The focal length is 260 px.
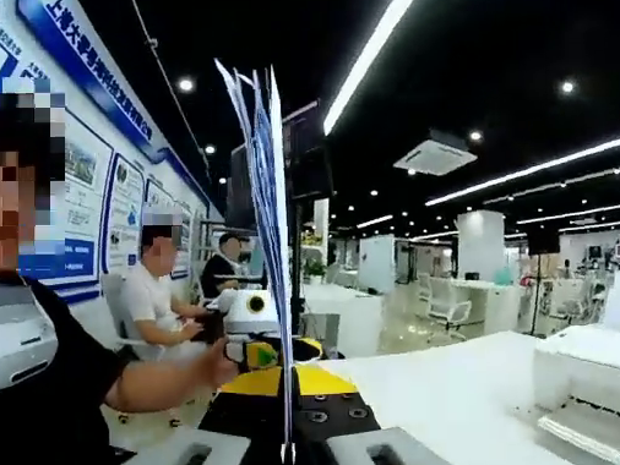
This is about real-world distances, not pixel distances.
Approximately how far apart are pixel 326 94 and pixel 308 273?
2.291 meters

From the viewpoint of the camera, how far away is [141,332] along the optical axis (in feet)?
3.451

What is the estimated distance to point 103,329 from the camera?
4.663 ft

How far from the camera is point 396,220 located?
5.124 m

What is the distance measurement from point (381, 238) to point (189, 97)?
2.833 meters

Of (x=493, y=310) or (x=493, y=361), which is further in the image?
(x=493, y=310)

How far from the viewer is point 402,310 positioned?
4.771 meters

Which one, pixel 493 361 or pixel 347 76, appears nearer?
pixel 493 361

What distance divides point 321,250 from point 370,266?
2.951 feet

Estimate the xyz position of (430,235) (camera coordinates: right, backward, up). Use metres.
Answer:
(2.571, -5.077, -0.032)

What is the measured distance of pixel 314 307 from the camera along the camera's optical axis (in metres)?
2.100

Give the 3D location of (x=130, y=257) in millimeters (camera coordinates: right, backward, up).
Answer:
(-1722, -2046, -218)

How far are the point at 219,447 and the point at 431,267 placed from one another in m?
5.632

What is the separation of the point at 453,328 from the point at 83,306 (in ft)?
14.718

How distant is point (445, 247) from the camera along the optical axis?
501.8cm

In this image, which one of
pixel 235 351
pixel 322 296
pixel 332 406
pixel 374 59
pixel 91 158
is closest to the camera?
pixel 332 406

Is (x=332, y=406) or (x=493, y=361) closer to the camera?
(x=332, y=406)

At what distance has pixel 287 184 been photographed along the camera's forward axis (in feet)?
3.155

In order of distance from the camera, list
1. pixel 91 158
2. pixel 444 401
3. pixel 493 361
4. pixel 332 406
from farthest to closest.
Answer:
pixel 91 158
pixel 493 361
pixel 444 401
pixel 332 406

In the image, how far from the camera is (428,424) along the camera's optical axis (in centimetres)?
34.5

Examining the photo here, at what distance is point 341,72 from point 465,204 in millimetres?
4329

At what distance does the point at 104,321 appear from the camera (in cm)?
146.1

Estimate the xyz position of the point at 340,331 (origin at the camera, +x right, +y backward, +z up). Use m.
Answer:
(0.267, -2.088, -0.838)
